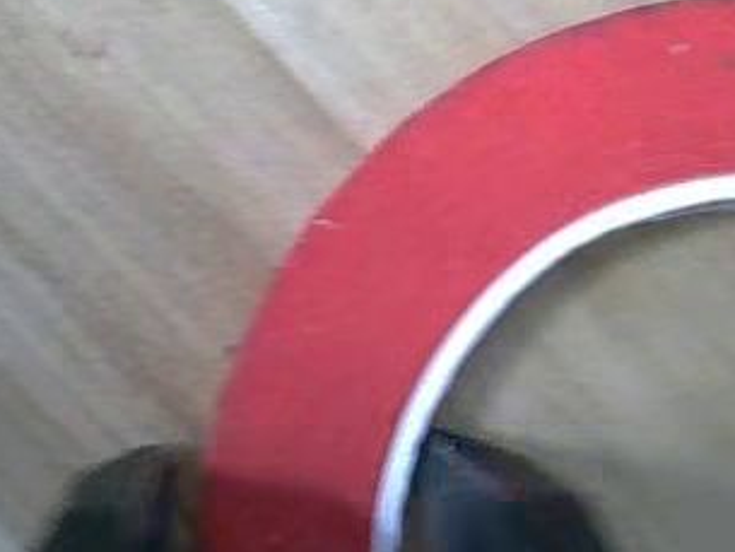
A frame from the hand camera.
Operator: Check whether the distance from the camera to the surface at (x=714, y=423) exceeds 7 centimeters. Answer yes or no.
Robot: Yes
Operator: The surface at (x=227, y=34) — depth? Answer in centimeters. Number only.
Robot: 10.9
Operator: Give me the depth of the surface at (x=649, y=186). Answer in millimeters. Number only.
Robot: 105
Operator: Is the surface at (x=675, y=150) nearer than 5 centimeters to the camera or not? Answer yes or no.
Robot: No
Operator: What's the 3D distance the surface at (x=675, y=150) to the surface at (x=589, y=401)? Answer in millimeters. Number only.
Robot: 28
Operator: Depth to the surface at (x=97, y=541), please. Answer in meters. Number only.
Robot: 0.072
